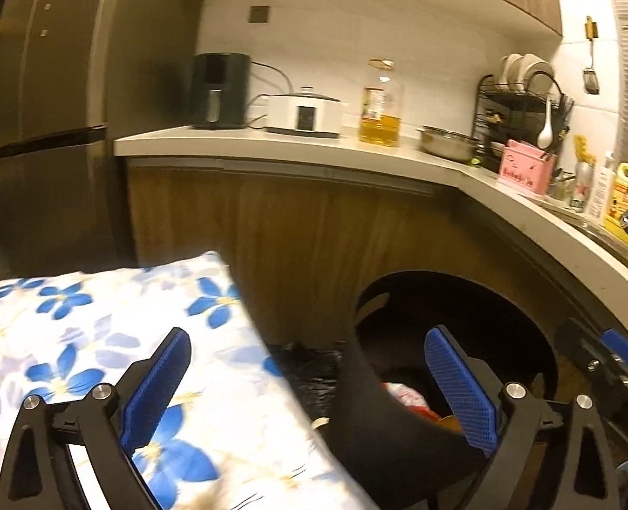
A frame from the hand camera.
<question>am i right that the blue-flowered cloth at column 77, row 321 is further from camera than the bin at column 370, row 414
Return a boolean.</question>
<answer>true</answer>
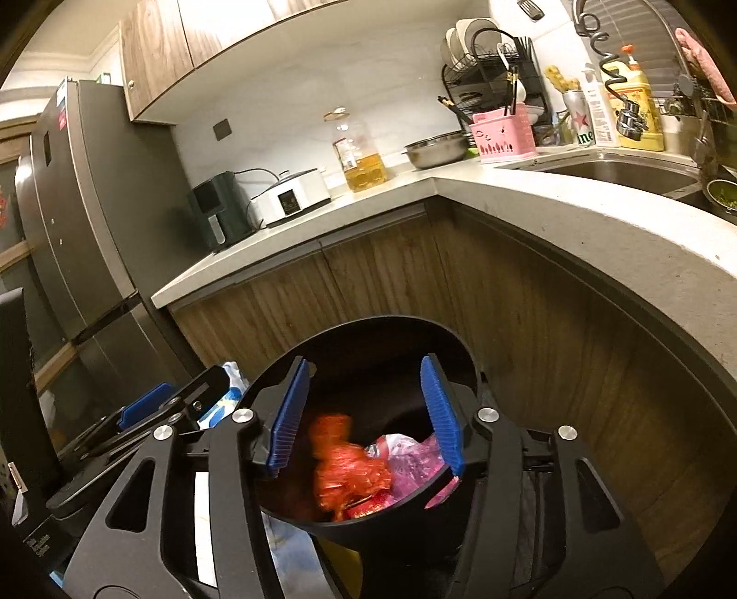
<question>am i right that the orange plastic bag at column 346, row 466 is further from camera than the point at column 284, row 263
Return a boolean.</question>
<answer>false</answer>
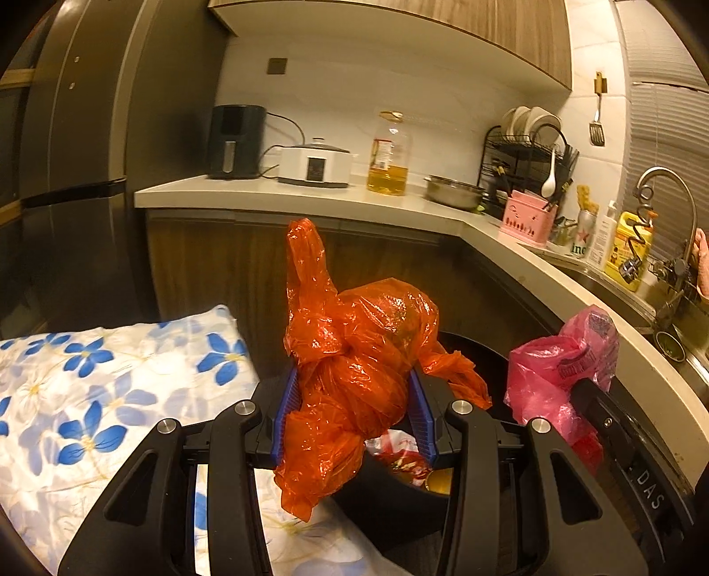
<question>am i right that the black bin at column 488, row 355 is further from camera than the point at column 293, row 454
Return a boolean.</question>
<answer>true</answer>
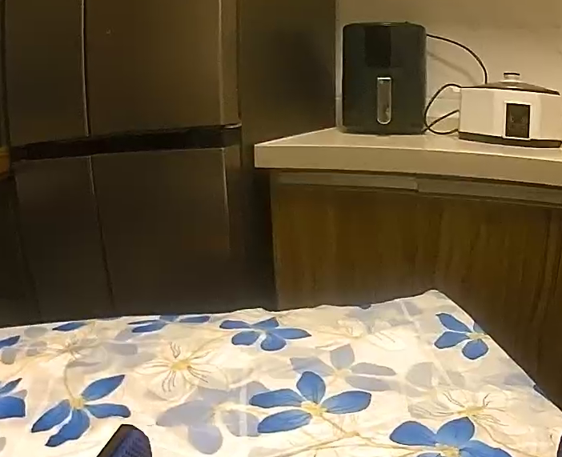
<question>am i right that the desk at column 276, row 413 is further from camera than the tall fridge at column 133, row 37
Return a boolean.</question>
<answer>false</answer>
